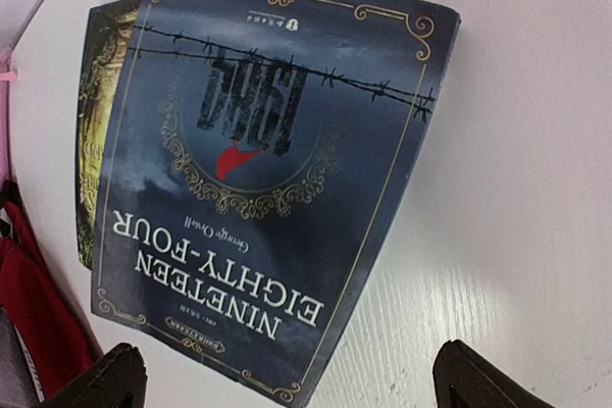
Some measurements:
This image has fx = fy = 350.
The horizontal offset in the image from the tool tip to the dark blue book at (x=275, y=98) is 0.9 centimeters left.
In this image, the depth of the dark blue book at (x=275, y=98) is roughly 14.3 centimeters.
Relative to where the jaws point in the wrist view, the dark blue book at (x=275, y=98) is 5.7 centimeters up.
